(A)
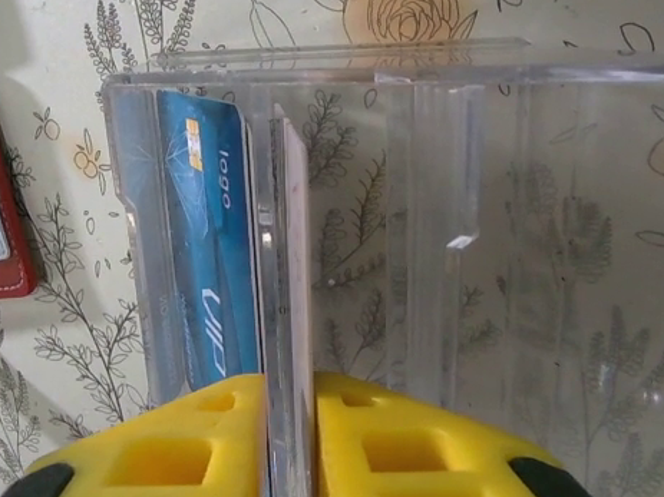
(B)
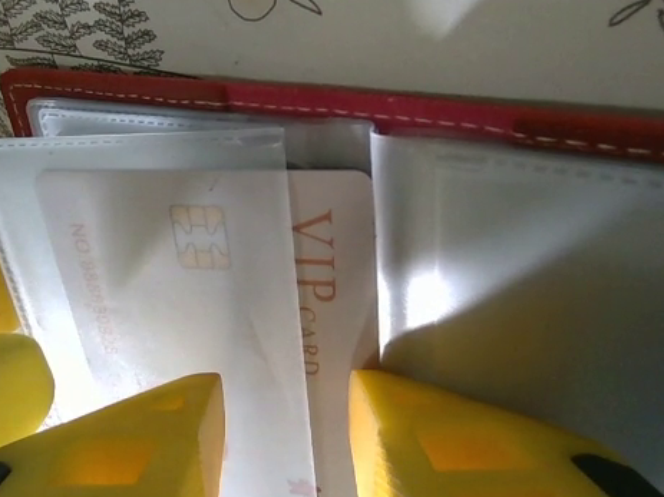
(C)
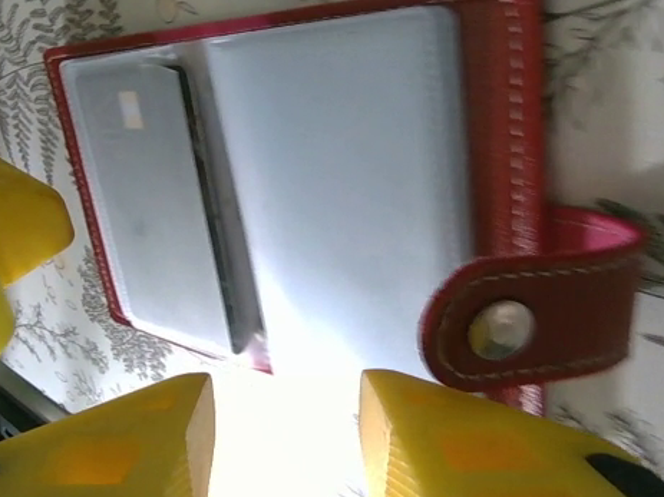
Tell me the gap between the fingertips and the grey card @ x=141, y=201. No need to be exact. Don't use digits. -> Ten centimetres.
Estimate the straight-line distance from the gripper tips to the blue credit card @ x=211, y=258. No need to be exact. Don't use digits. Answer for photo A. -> Four centimetres.
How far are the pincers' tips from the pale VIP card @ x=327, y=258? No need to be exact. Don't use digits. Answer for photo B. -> Three centimetres.
